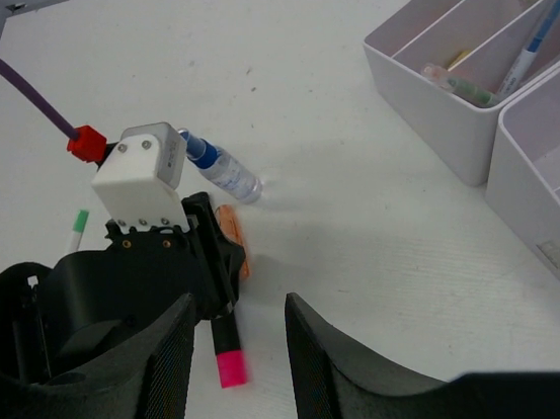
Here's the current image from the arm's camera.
### Asked which side of the pen at <527, 56> the blue-capped bottle at <221, 169> is on, which answer would be the truth, left or right?
A) left B) right
A

### Cutting the print down the middle and keeping only the right piece, would you still have most of the pen at <527, 56>?
A) no B) yes
B

### From which side should air be blown at the white organizer at <434, 27> to move it away from the photo's middle, left or right?
A) left B) right
A

